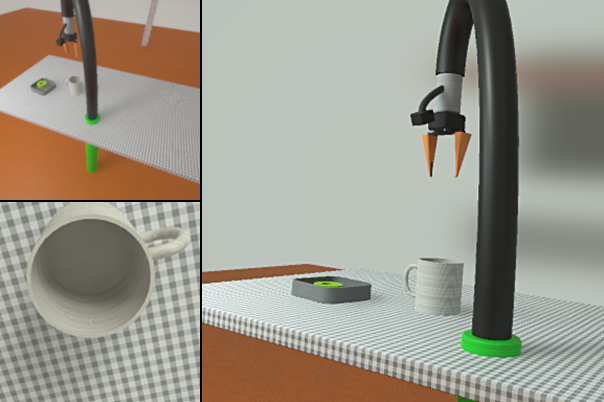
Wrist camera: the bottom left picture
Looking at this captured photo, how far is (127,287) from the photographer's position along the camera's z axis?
340 mm

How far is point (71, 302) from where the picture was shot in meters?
0.341

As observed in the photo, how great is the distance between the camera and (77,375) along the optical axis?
413 mm

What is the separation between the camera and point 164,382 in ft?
1.379

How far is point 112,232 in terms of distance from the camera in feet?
1.171

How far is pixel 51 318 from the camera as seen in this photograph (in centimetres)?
28.3
